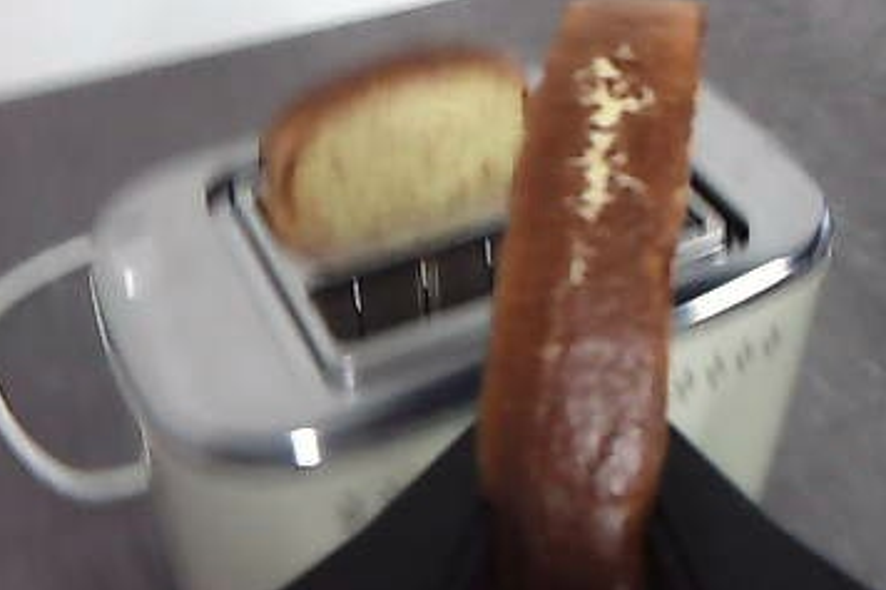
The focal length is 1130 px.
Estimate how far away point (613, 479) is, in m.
0.095
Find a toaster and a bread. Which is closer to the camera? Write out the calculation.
Toaster: pixel (292, 384), depth ≈ 34.2 cm
Bread: pixel (396, 153), depth ≈ 41.0 cm
Compare the depths: 34.2 < 41.0
Answer: toaster
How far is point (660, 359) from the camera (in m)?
0.098
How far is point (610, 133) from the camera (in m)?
0.104
